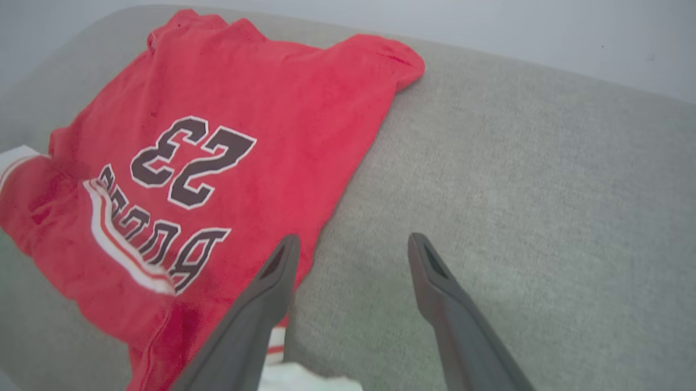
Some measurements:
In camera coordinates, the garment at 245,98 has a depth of 260mm.
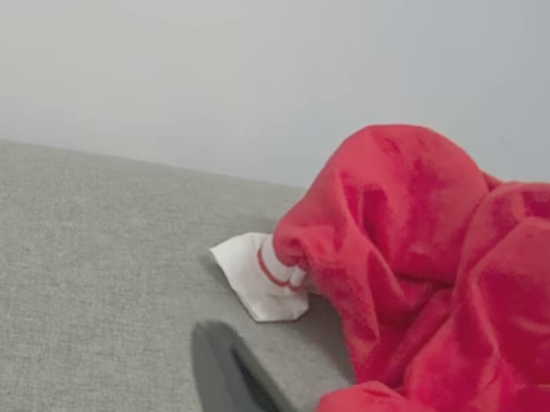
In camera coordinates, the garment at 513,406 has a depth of 271mm.
